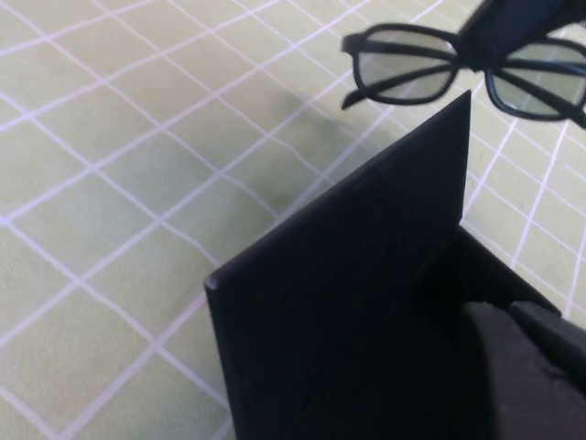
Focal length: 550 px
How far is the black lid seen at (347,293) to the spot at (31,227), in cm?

Estimated: 12.9 centimeters.

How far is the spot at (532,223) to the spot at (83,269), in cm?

Estimated: 27.5 centimeters.

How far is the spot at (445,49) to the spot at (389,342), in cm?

Estimated: 16.3 centimeters.

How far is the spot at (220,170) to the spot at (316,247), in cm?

Estimated: 12.3 centimeters.

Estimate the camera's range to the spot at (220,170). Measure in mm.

284 millimeters or so.

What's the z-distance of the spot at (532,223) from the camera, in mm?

I'd estimate 358 millimeters.

